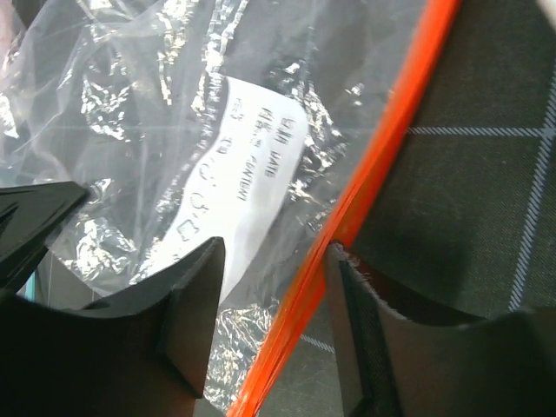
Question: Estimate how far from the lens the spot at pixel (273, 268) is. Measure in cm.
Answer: Roughly 18.1 cm

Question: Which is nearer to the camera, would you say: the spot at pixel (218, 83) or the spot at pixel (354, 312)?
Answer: The spot at pixel (354, 312)

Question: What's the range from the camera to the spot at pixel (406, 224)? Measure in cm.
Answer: Roughly 14.8 cm

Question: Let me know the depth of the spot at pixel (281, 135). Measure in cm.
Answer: Roughly 17.2 cm

